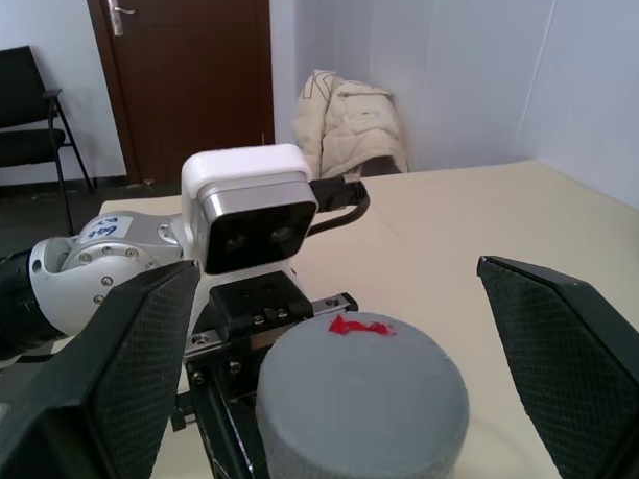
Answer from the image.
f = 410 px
[request] Give the depth of the spot at pixel (x=124, y=343) relative to the camera. I need it in m. Number only.
[reply] 0.063
[request] Distance from camera: which is greater, the spot at pixel (x=314, y=141) or the spot at pixel (x=78, y=316)?
[reply] spot at pixel (x=314, y=141)
[request] Roughly how far is the spot at pixel (x=356, y=399) from the spot at pixel (x=72, y=345) in the actual scene? I need it in m. Number only.
[reply] 0.050
[request] What distance separates the spot at pixel (x=72, y=345) from the camera? I need it in m. Number only.
[reply] 0.062
